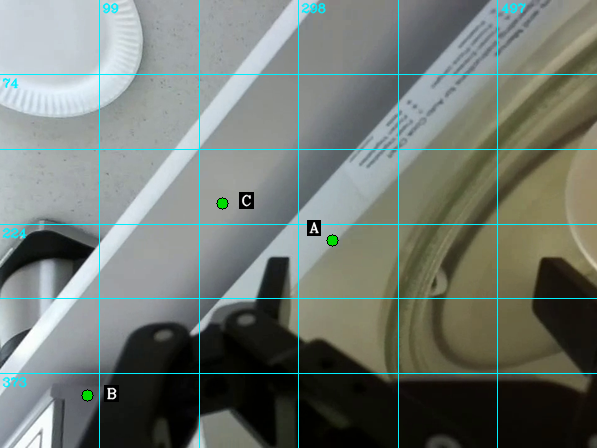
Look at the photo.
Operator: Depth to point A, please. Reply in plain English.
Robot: Estimated at 177 mm.
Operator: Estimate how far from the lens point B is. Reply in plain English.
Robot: Somewhere near 217 mm.
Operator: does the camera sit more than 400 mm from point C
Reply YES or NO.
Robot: NO
